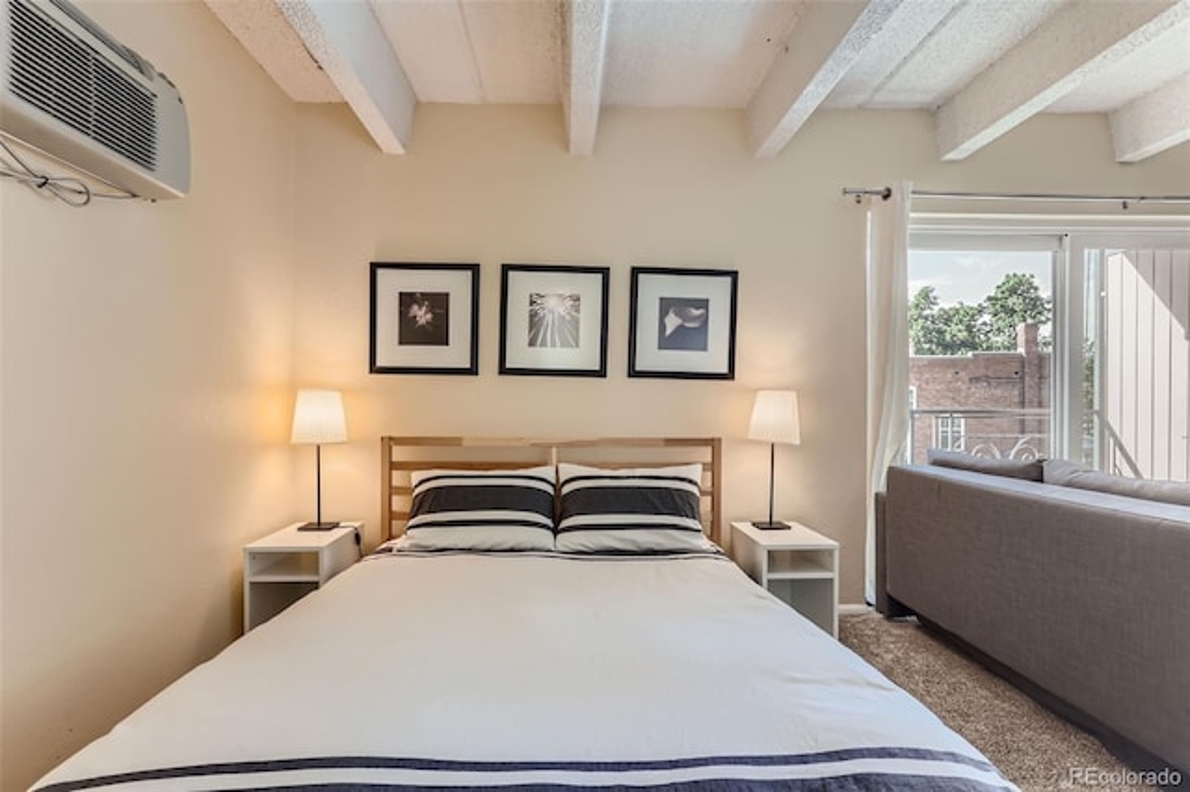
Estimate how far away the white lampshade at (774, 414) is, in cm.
262.9
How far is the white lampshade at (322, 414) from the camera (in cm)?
250.8
